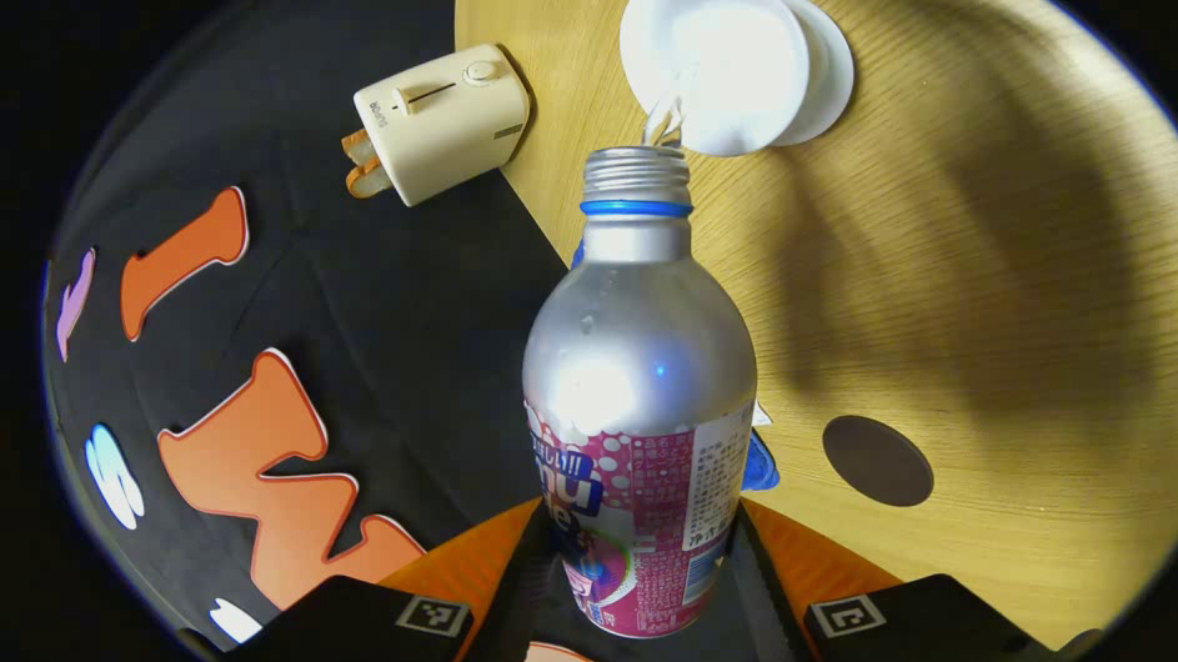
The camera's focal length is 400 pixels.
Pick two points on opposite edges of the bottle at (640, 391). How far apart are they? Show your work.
Actual size ≈ 5.6 cm
Edge pixels: (524, 391), (755, 391)
Size in the image = 755 - 524 = 231 px
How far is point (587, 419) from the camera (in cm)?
8.5
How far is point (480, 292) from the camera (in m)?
0.418
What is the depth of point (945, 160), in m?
0.093
